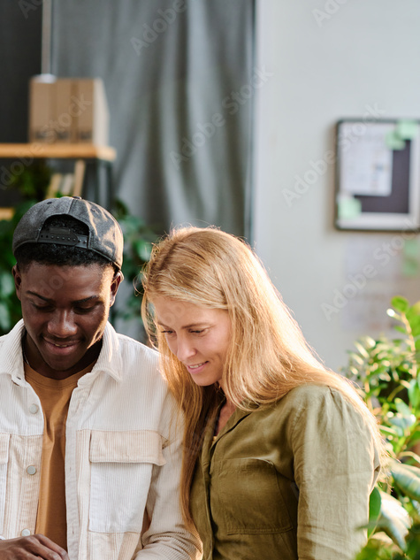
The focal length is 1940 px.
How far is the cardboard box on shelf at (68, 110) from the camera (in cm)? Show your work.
Edge pixels: (29, 110), (108, 110)
Physical size ~ 28.6 cm
Apparent size = 108 - 29 = 79 px
Depth = focal length * physical size / apparent size = 1940 * 28.6 / 79 = 702.3 cm
